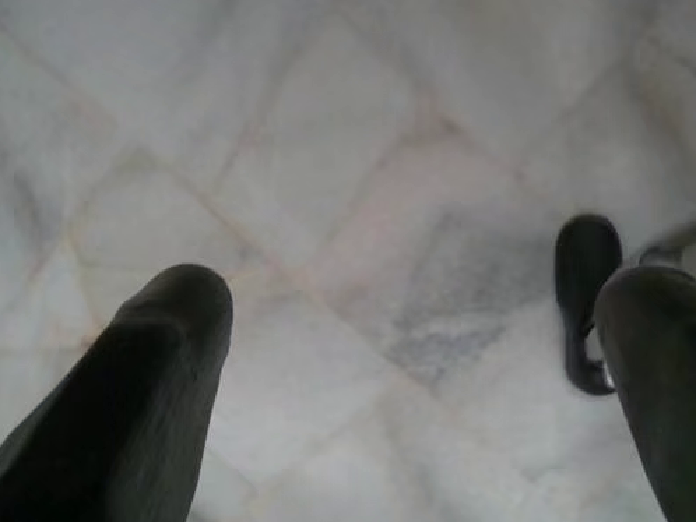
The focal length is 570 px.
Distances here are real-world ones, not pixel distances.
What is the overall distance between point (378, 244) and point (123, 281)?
296 mm

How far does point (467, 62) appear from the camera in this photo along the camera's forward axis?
590 millimetres

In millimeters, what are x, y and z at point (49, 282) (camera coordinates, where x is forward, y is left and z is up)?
(680, 347, -25)

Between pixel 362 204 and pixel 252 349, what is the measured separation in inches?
8.05

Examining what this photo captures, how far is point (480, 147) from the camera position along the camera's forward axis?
1.946 ft

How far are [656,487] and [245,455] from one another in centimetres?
62.2

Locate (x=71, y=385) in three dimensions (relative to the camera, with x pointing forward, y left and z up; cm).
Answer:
(6.7, 3.2, -1.4)

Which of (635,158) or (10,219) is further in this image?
(10,219)

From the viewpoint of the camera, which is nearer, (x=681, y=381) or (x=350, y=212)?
(x=681, y=381)

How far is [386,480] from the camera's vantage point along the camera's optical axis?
0.630m

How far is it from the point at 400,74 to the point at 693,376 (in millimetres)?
573

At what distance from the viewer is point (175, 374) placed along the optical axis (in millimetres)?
73

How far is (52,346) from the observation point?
0.683m

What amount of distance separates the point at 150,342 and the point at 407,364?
0.562 metres

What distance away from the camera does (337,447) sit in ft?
2.087

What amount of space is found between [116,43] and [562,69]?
0.487 m

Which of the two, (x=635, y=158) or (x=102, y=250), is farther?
(x=102, y=250)

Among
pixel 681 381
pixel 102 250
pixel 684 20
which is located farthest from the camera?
pixel 102 250

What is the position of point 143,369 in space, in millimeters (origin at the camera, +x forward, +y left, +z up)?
(70, 25, -13)

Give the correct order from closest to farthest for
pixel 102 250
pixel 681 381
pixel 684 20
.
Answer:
pixel 681 381, pixel 684 20, pixel 102 250

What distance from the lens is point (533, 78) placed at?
580mm

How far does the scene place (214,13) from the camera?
632 mm

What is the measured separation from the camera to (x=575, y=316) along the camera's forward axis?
1.880 ft
